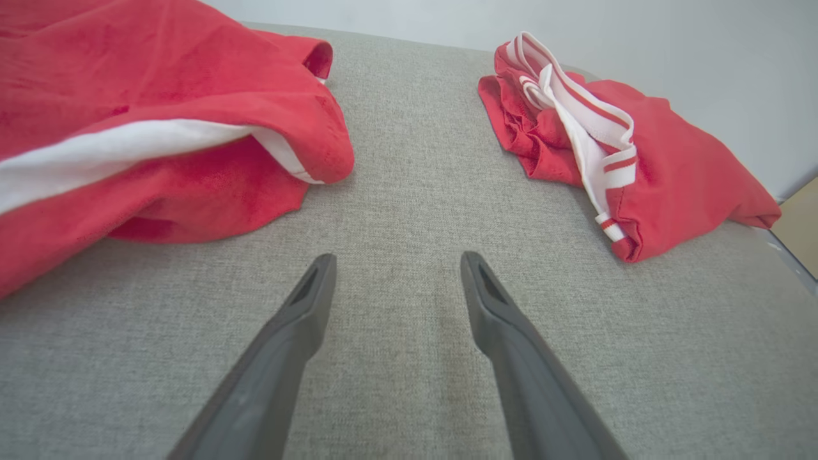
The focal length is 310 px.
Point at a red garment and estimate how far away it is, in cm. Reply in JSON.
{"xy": [597, 138], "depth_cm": 19.6}
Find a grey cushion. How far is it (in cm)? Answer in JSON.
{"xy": [677, 331], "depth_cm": 15.0}
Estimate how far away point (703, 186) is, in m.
0.193
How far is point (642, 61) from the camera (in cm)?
53.1
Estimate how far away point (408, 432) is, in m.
0.110
